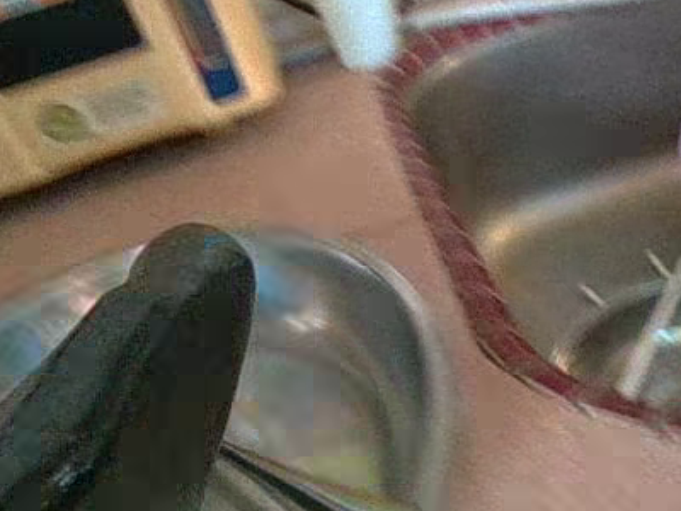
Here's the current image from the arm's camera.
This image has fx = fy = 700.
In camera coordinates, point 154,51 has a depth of 332mm.
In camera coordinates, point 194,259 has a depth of 90mm.
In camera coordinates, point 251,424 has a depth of 216mm.
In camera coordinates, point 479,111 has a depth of 427mm.
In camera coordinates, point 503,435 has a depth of 185mm.
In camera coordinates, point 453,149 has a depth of 414mm.
